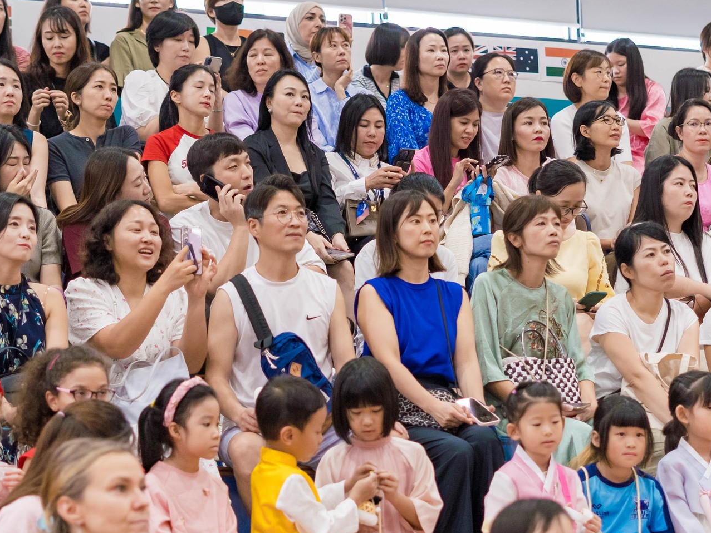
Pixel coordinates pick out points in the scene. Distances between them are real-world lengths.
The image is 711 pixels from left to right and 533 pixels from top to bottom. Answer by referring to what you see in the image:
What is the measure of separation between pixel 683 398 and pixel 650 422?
0.41m

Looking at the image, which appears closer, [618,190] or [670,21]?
[618,190]

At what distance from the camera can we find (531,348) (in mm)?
4370

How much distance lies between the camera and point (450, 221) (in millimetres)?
5317

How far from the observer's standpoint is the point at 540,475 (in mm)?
3565

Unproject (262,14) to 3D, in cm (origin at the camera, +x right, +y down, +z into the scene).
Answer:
(-66, -178, 873)

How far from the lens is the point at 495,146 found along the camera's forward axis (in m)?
6.27

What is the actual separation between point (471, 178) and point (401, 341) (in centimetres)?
150

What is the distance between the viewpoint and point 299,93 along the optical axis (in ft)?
17.4

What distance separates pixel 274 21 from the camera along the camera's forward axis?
8.74 metres

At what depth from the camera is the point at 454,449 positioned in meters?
3.80

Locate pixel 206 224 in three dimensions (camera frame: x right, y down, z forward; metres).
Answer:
(-0.58, -0.16, 4.84)

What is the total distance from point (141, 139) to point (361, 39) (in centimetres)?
299

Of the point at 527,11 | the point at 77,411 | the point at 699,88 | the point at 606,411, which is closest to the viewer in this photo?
the point at 77,411

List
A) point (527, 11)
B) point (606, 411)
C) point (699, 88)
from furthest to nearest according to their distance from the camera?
point (527, 11) → point (699, 88) → point (606, 411)

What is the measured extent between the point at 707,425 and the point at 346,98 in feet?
10.4

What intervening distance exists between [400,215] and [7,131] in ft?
5.80

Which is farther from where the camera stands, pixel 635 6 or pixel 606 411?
pixel 635 6

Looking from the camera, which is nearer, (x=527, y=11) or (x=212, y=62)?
(x=212, y=62)

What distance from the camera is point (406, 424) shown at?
3986mm

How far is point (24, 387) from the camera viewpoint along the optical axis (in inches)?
136

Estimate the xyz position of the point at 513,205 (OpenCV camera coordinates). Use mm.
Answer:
(592, -229, 4579)

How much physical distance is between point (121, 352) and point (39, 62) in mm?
2746
